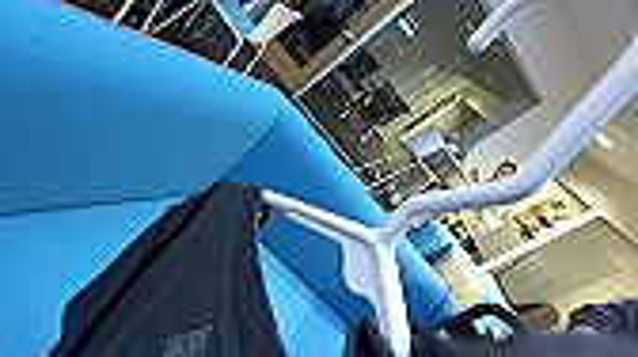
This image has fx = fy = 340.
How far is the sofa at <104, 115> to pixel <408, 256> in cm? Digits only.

88

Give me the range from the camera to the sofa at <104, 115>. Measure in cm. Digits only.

50

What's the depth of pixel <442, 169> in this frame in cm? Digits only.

356

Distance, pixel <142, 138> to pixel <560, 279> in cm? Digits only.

471

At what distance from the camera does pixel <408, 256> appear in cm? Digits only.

105

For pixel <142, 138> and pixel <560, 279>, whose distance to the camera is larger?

pixel <560, 279>

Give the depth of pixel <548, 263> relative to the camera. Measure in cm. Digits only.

402

